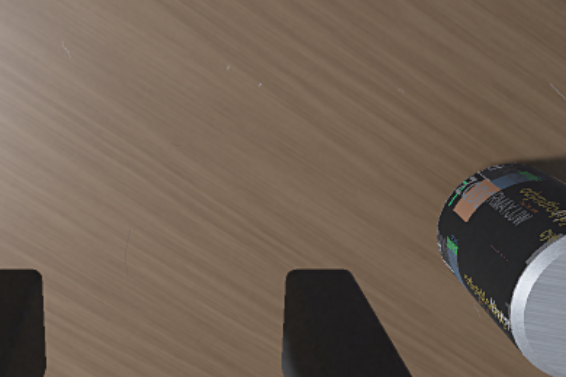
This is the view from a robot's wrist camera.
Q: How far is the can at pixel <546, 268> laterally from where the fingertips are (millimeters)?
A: Close to 160 mm right.
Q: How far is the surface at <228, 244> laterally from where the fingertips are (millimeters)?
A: Close to 36 mm right.
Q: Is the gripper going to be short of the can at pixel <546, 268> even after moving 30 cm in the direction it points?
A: No.
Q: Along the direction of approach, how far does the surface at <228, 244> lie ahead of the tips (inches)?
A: Looks like 11.6 in.
